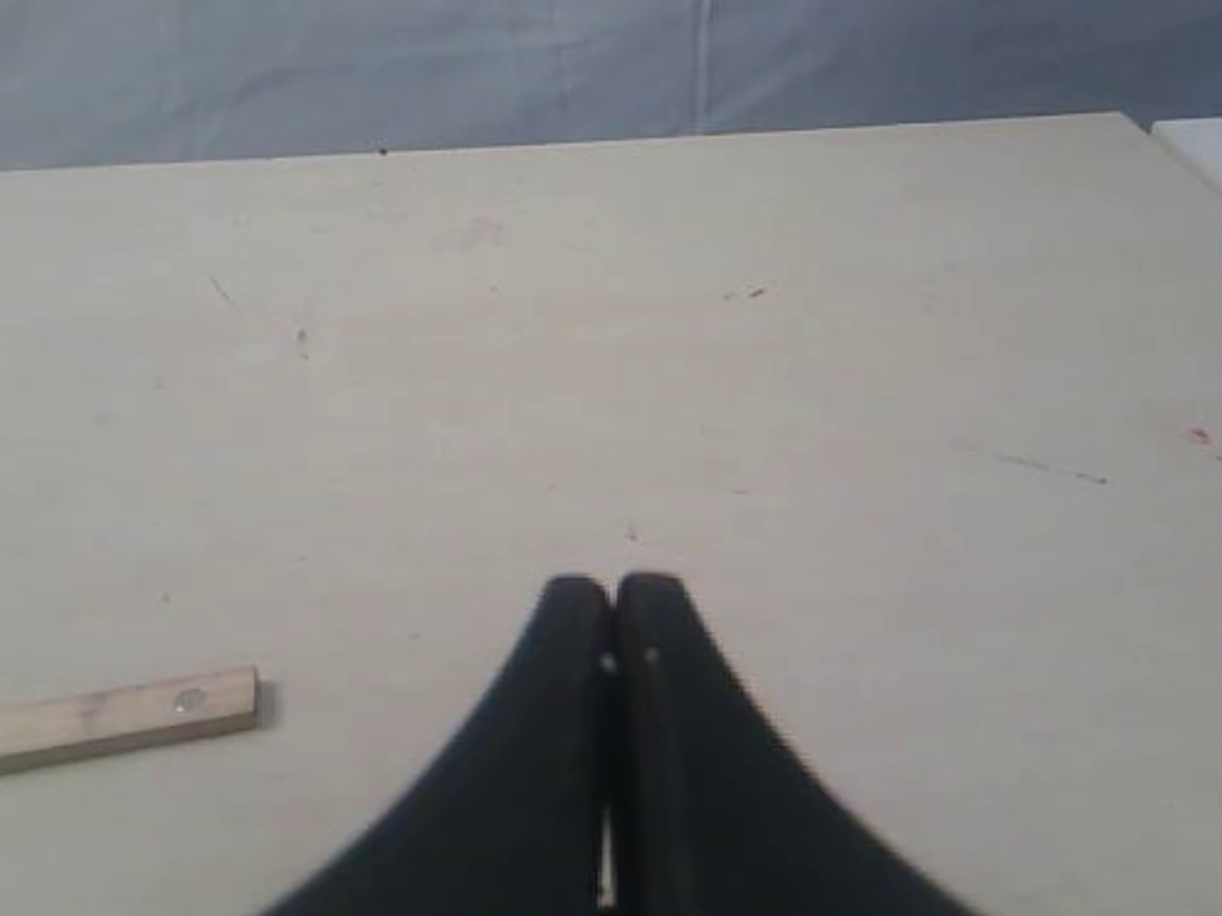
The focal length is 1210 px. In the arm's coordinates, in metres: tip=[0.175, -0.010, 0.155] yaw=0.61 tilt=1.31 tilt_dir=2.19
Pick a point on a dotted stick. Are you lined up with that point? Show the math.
Dotted stick: at (48, 729)
Where the gripper would land if it went straight down: below the picture
Offset right in the picture ~ -0.160 m
Offset up in the picture ~ 0.136 m
Picture right, in the arm's axes = (cos(yaw), sin(yaw)) = (cos(0.61), sin(0.61)) = (0.820, 0.573)
Picture up, in the arm's axes = (-sin(yaw), cos(yaw)) = (-0.573, 0.820)
Move = offset right * picture right + offset up * picture up = -0.160 * (0.820, 0.573) + 0.136 * (-0.573, 0.820) = (-0.209, 0.020) m
Goal = tip + move = (0.175, -0.010) + (-0.209, 0.020) = (-0.034, 0.010) m
Length of the move = sqrt((-0.209)**2 + 0.020**2) = 0.210 m
Lined up (within 0.02 m)? 0.210 >= 0.02, so no
